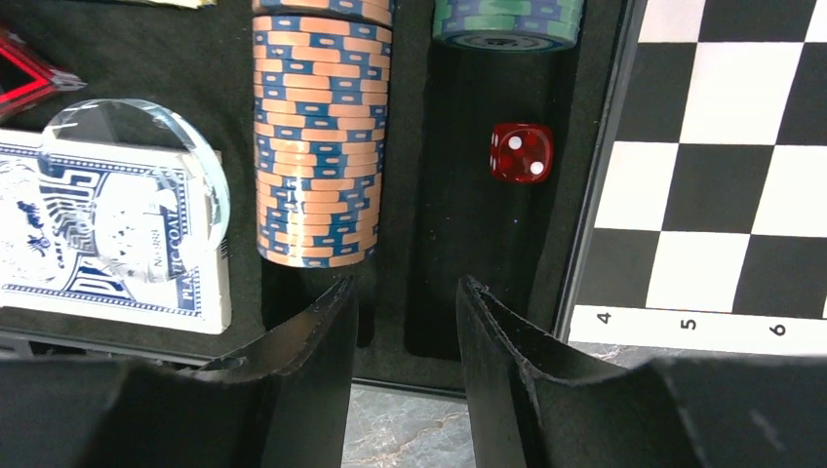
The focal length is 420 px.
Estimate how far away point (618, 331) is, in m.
0.197
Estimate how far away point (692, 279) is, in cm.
18.6
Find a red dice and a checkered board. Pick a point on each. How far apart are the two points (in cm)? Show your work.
Red dice: at (521, 140), depth ≈ 13.0 cm
Checkered board: at (704, 278), depth ≈ 18.5 cm
Gap in the image plane ≈ 10.7 cm
Depth gap = 18.5 - 13.0 = 5.5 cm
Straight-line distance = sqrt(gap in the image plane^2 + depth gap^2) = sqrt(10.7^2 + 5.5^2) = 12.0 cm
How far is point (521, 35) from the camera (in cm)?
10.6
